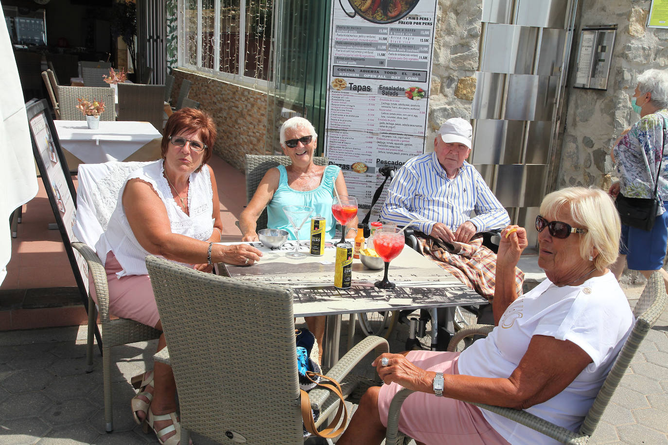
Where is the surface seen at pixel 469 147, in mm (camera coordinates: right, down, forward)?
(770, -423, 3219)

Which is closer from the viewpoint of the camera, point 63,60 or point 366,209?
point 366,209

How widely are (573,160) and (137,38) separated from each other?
46.2 ft

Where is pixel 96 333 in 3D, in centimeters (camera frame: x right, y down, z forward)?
(-115, 53, 273)

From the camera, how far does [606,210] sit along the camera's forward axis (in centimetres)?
164

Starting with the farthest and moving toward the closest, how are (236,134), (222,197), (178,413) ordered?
(236,134), (222,197), (178,413)

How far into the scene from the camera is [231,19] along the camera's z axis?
8.15 metres

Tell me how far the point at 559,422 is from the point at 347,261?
87 cm

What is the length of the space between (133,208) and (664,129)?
291 cm

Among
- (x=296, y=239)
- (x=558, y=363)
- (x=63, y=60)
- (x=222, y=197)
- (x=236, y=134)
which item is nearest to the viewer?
(x=558, y=363)

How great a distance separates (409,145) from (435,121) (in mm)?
254

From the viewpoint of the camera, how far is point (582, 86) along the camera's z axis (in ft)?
14.2

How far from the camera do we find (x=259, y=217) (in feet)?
10.8

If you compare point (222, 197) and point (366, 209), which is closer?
point (366, 209)

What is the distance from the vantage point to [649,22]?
3986mm

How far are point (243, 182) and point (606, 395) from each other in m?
5.70

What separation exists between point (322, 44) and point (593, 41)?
6.58 feet

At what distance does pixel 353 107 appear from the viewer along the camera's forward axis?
389 centimetres

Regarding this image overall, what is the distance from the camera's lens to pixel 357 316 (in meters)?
3.37

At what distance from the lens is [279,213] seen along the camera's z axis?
313 centimetres

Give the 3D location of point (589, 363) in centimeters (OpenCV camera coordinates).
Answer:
(67, 37, 148)

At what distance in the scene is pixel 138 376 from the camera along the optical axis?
8.23 feet

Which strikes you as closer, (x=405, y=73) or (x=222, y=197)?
(x=405, y=73)
